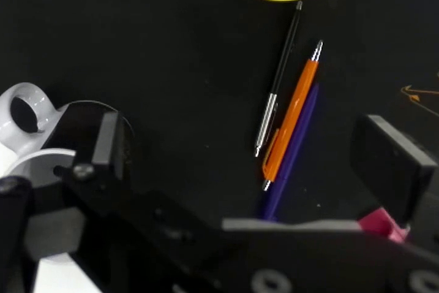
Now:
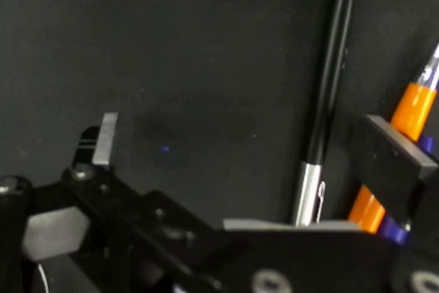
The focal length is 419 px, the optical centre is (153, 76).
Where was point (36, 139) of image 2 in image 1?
[143, 73]
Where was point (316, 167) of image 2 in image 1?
[275, 95]
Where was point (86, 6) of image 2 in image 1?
[178, 12]
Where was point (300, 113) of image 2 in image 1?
[269, 72]
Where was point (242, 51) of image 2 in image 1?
[246, 40]
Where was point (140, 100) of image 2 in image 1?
[196, 59]
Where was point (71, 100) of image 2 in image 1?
[163, 55]
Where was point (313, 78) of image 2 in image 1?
[277, 56]
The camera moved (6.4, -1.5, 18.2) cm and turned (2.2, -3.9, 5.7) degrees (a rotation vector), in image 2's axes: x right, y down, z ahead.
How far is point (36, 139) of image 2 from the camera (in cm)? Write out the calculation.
In image 1: (143, 73)
Lens distortion: small
Without the rotation = (143, 73) rotated by (-2.2, 3.9, -5.7) degrees = (172, 89)
Parallax in x = 172 - 36 = 136 px
Pixels from centre = 172 - 153 = 19 px
Depth = (focal length * move right - pixels from centre * move ahead) / parallax = (419 * 6.4 - 19 * 18.2) / 136 = (2681.6 - 345.8) / 136 = 2335.8 / 136 = 17.2 cm
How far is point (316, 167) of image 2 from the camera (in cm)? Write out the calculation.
In image 1: (275, 95)
Lens distortion: small
Without the rotation = (275, 95) rotated by (-2.2, 3.9, -5.7) degrees = (309, 98)
Parallax in y = 98 - 167 = -69 px
Pixels from centre = 98 - 76 = 22 px
Depth = (focal length * move down - pixels from centre * move ahead) / parallax = (419 * (-1.5) - 22 * 18.2) / (-69) = (-628.5 - 400.4) / (-69) = -1028.9 / (-69) = 14.9 cm
